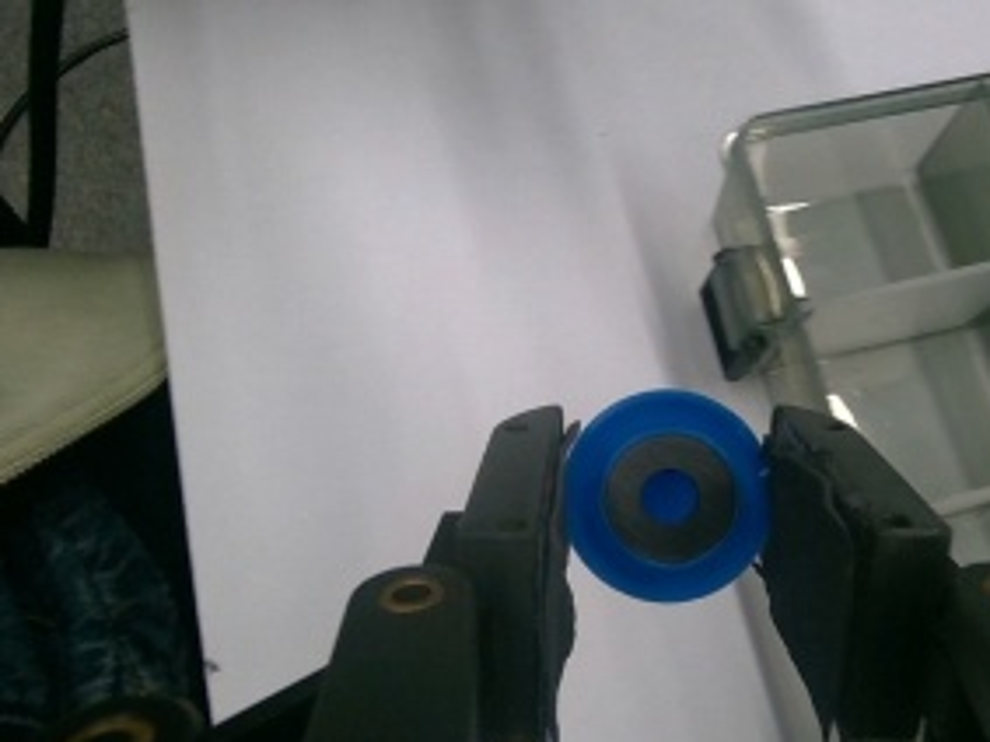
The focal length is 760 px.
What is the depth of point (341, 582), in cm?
18.5
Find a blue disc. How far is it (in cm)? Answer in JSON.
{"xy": [666, 453], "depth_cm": 9.0}
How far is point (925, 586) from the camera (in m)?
0.069
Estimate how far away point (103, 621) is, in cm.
22.5
